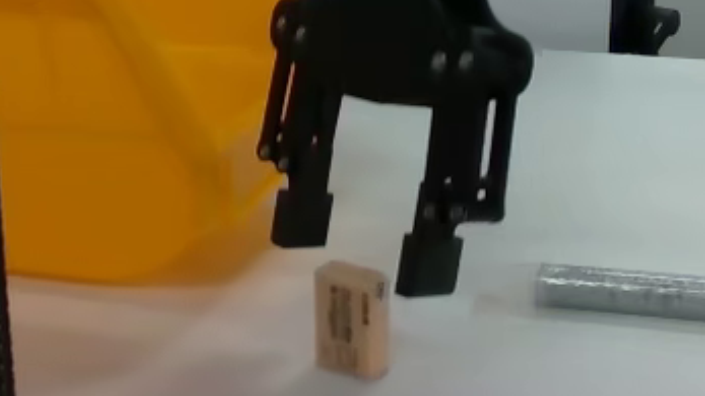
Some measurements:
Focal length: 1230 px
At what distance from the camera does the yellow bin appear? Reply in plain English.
The yellow bin appears at a camera distance of 0.417 metres.
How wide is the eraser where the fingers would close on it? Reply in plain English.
The breadth of the eraser is about 0.023 metres.
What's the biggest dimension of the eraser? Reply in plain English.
The overall length of the eraser works out to 0.036 metres.
